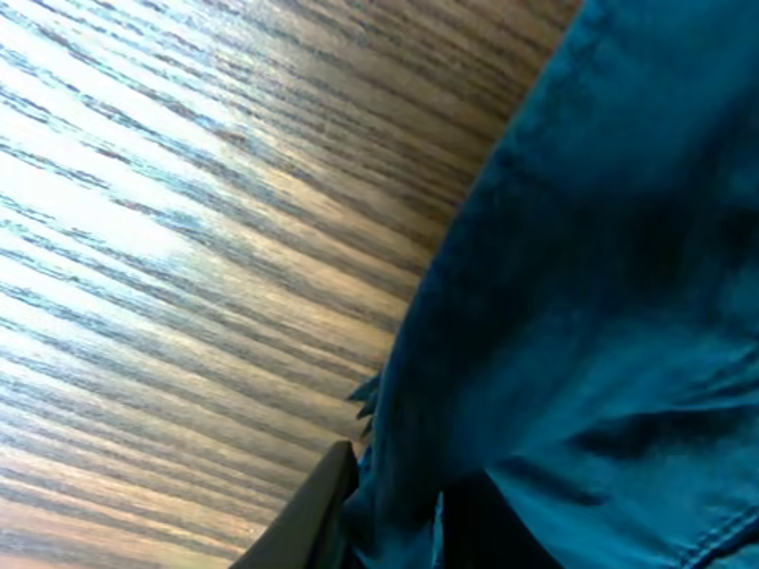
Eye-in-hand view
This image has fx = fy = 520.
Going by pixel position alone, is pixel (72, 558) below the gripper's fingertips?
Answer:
yes
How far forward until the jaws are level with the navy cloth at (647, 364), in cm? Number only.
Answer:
0.9
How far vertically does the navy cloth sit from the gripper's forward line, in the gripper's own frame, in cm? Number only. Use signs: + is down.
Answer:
-1.7
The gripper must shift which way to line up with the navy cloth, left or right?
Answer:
right
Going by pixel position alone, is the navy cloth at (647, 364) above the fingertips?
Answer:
yes
